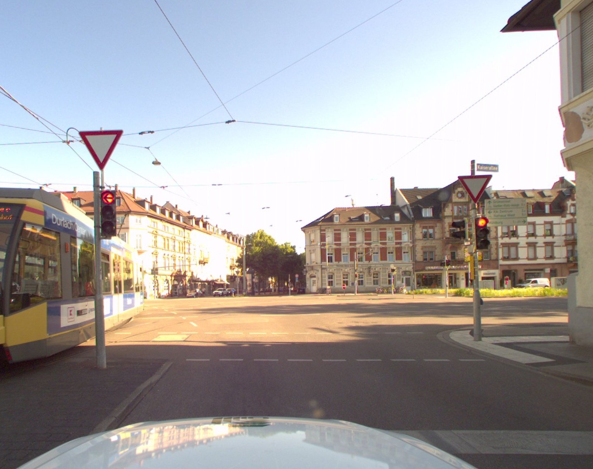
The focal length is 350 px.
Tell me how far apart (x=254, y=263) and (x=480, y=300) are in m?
45.7

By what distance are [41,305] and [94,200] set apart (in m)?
2.01

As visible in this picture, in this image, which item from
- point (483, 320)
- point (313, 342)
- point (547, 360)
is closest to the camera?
point (547, 360)

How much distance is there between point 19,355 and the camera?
4603 millimetres

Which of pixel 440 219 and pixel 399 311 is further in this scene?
pixel 440 219

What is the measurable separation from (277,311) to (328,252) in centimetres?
4183

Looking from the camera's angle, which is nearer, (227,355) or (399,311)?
(227,355)

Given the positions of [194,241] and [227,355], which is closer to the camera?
[227,355]

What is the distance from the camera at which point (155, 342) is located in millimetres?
8069

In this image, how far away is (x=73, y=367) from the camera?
5.45 meters

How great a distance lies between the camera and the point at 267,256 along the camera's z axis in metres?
69.8

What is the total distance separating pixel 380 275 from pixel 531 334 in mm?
51141

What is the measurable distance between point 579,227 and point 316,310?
40.3 ft

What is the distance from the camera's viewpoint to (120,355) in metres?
6.55

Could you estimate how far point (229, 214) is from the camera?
1969 centimetres

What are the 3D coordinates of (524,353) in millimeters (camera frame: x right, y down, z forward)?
(4558, 2450, 7817)

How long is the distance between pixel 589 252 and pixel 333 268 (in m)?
50.9

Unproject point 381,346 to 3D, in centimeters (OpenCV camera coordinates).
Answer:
(199, 268, 867)

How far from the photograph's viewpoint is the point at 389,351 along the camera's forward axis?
316 inches

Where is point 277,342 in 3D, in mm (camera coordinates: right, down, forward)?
(-501, 2732, 8752)

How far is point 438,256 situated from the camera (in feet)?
204

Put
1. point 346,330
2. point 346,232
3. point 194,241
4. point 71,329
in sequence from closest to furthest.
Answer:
1. point 71,329
2. point 346,330
3. point 346,232
4. point 194,241

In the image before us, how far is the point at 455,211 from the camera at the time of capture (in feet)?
206
